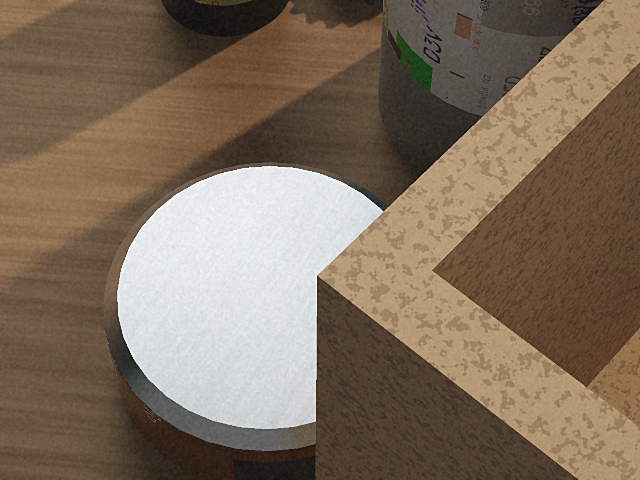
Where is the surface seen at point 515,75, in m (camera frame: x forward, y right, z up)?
(0.404, 0.051, 0.043)

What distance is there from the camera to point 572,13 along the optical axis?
383 mm

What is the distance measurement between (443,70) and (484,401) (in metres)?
0.193

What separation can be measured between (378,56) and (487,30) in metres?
0.094

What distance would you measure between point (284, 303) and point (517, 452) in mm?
166

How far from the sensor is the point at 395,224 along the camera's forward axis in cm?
25.0

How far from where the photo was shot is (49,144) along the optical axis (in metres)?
0.465

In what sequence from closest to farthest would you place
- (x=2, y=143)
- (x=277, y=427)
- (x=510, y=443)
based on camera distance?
1. (x=510, y=443)
2. (x=277, y=427)
3. (x=2, y=143)

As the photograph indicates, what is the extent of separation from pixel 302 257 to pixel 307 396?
1.56 inches

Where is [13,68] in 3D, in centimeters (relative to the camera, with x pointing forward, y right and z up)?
(47.9, -9.4, 5.3)

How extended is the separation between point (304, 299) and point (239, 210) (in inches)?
1.26

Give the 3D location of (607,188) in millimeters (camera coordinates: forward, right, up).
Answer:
(304, 56, 10)

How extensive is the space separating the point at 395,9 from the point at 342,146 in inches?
2.31

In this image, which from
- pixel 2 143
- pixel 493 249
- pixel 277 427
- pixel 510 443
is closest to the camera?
pixel 510 443

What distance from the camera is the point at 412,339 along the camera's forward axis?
239 millimetres

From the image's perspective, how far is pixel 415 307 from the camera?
0.242m

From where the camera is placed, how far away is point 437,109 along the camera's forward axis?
43.0 centimetres

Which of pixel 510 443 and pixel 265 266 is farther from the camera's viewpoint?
pixel 265 266

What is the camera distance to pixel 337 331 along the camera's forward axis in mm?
255

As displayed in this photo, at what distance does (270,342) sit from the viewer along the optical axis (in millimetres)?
391

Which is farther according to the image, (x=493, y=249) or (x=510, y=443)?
(x=493, y=249)

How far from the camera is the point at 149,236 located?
0.407m

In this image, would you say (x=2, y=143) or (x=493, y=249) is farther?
(x=2, y=143)
